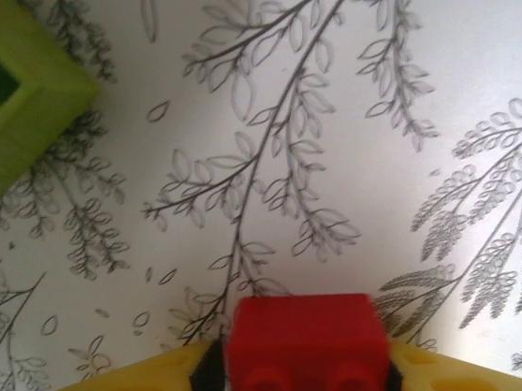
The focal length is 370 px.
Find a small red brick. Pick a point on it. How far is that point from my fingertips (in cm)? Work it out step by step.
Where the fingertips would meet: at (297, 358), depth ~ 9.4 cm
Small red brick: at (304, 341), depth ~ 7.2 cm
Forward = object depth - fingertip depth = 7.2 - 9.4 = -2.2 cm
Right of the fingertips ~ 0.1 cm
Down from the fingertips ~ -1.1 cm
Total distance = sqrt(forward**2 + right**2 + down**2) = sqrt((-2.2)**2 + 0.1**2 + (-1.1)**2) = 2.5 cm
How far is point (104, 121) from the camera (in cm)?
7.5
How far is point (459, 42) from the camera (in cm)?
7.0
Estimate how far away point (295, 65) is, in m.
0.07
